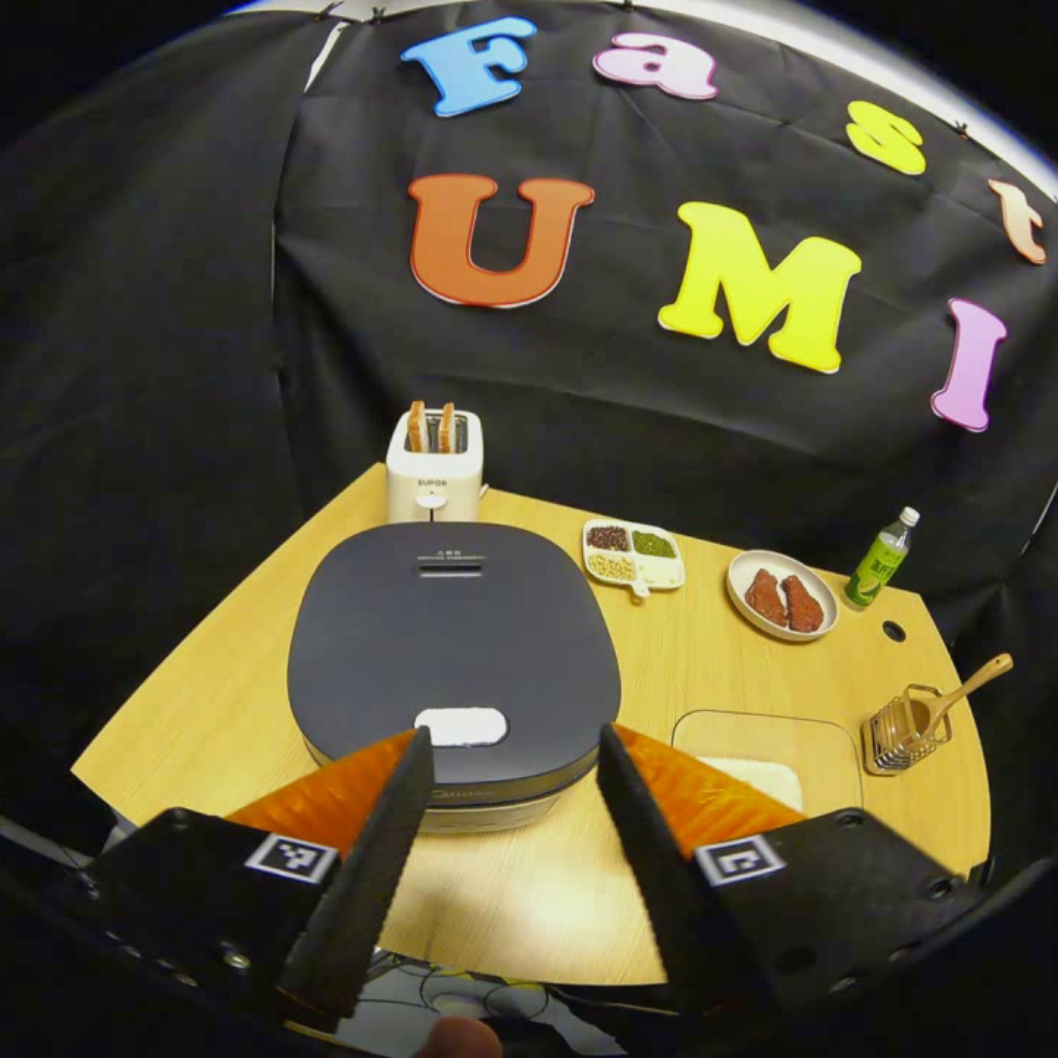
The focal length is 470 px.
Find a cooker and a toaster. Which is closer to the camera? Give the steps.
Cooker: pixel (454, 654), depth ≈ 25.6 cm
Toaster: pixel (434, 470), depth ≈ 51.3 cm
Depths: 25.6 < 51.3
Closer: cooker
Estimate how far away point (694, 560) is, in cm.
67.8
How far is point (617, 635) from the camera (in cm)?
52.8
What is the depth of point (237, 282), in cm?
57.6
